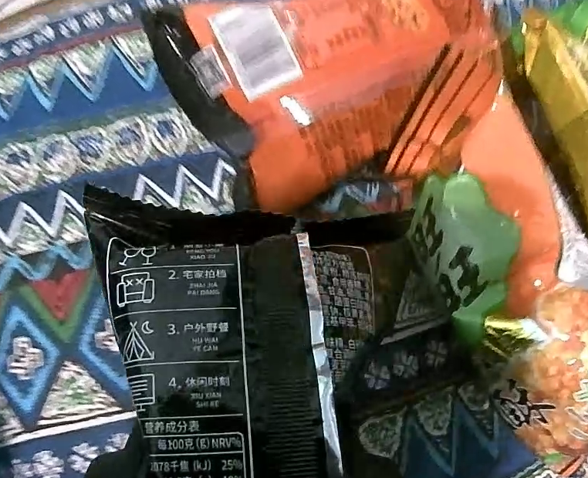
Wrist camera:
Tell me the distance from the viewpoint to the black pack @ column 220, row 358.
94 mm
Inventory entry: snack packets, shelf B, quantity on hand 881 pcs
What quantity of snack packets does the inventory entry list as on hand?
881 pcs
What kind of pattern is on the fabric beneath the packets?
The fabric has bands of zigzags, diamonds and other geometric shapes.
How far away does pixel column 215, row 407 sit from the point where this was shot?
90 mm
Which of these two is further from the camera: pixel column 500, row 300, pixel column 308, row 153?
Pixel column 308, row 153
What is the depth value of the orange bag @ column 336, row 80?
153 mm
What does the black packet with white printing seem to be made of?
It seems to be made of thin, flexible plastic film.
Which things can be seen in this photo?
Black, orange and other colourful packets on a patterned cloth
